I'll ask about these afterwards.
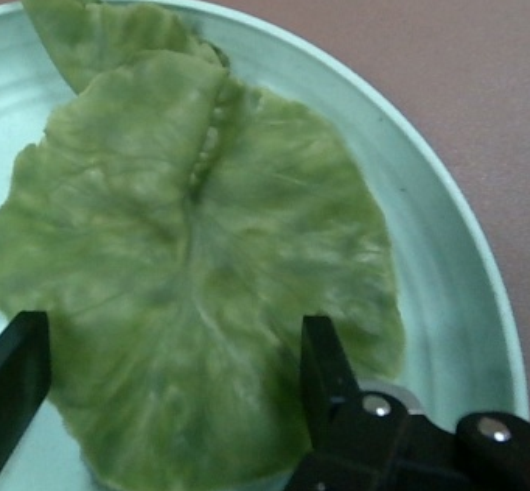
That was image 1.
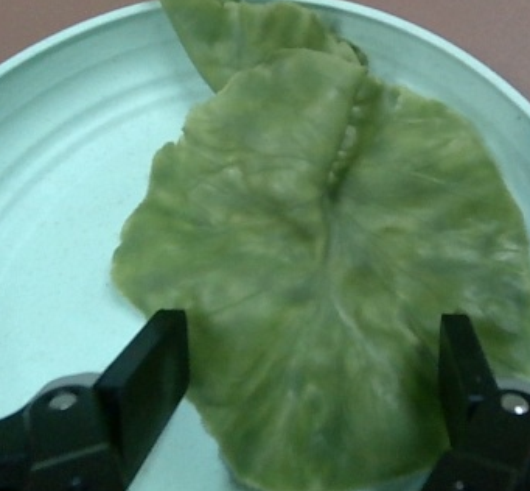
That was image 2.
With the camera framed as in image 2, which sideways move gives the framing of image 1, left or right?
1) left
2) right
2)
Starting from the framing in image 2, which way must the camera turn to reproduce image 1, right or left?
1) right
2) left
1)
